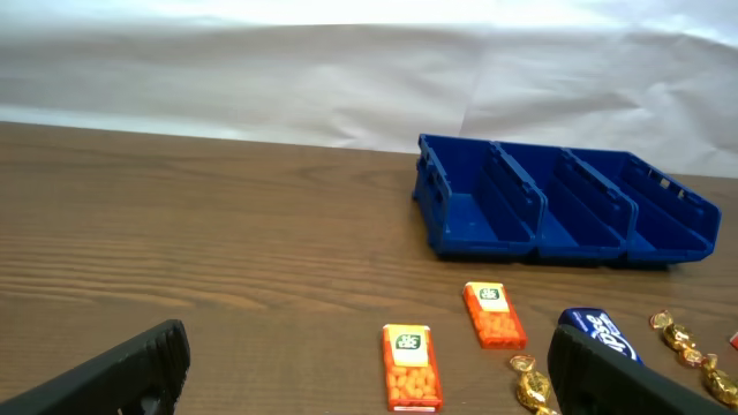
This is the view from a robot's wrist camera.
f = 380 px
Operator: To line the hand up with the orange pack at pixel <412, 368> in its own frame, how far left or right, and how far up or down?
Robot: 2.9 cm right / 15.1 cm down.
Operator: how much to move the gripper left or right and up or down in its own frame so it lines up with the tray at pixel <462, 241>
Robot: 8.6 cm right / 12.5 cm down.
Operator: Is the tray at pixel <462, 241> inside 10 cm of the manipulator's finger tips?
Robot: No.
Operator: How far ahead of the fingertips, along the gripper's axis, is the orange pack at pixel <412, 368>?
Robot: About 12.3 cm.
